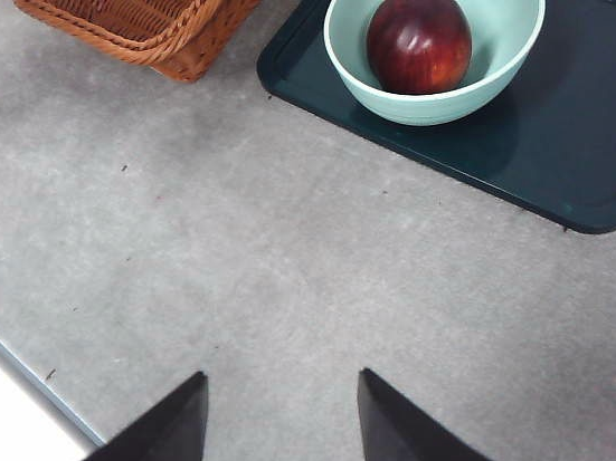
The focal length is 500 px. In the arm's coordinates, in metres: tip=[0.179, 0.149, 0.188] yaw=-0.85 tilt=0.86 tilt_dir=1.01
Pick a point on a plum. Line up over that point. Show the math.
Plum: pixel (417, 46)
Going straight down, the gripper lands at: (377, 451)
Error right in the picture ≈ 0.047 m
Error up in the picture ≈ 0.208 m
Picture right, in the arm's axes = (cos(yaw), sin(yaw)) = (cos(-0.85), sin(-0.85)) = (0.660, -0.751)
Picture up, in the arm's axes = (-sin(yaw), cos(yaw)) = (0.751, 0.660)
Move = error right · picture right + error up · picture up = 0.047 · (0.660, -0.751) + 0.208 · (0.751, 0.660) = (0.187, 0.102) m
Goal = tip + move = (0.179, 0.149) + (0.187, 0.102) = (0.366, 0.251) m
Distance to move = √(0.187² + 0.102²) = 0.213 m
Already lined up (within 0.02 m)? 0.213 ≥ 0.02, so no
